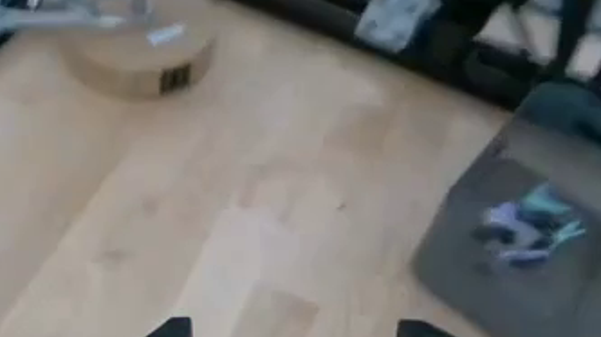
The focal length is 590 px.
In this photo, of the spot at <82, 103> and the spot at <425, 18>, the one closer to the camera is the spot at <82, 103>.
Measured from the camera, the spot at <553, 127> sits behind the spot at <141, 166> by 3.4 inches.
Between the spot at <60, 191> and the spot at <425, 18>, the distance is 15.3 inches.
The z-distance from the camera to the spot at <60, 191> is 17.0 inches.
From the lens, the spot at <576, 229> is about 20.3 inches away.
